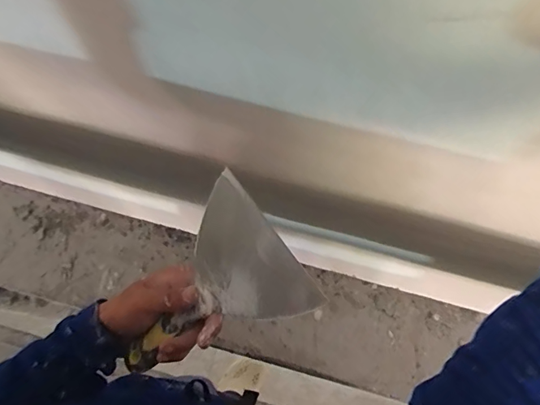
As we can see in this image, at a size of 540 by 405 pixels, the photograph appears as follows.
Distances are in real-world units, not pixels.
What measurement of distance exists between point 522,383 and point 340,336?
0.351 metres

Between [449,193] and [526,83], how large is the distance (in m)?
0.246

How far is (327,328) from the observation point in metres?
0.617

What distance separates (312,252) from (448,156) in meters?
0.544

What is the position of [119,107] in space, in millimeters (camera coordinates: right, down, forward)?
(-214, -136, 634)

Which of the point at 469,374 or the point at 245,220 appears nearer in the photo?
the point at 469,374

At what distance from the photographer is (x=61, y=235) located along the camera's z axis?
65.3 cm

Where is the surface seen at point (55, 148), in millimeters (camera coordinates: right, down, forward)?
(-395, -100, 827)

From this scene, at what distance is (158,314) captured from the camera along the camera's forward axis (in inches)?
15.30

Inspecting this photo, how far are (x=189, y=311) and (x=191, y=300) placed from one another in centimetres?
2.0

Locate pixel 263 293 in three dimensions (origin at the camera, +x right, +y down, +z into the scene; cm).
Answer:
(-0.5, 7.5, 36.2)

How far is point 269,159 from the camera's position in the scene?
654 millimetres

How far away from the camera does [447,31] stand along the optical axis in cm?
33.0

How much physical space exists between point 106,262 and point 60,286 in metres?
0.068

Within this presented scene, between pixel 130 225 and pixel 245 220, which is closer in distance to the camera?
pixel 245 220

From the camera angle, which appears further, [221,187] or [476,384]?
[221,187]

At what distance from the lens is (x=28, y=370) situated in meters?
0.401

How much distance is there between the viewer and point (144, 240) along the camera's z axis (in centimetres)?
65.1

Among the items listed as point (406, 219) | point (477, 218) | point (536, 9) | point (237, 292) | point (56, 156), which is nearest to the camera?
point (536, 9)

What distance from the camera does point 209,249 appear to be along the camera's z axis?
392mm

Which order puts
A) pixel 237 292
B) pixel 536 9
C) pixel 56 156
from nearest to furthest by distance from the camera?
pixel 536 9 → pixel 237 292 → pixel 56 156

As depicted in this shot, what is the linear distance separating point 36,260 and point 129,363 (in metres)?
0.320

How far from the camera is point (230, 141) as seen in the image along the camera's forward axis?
65.1cm
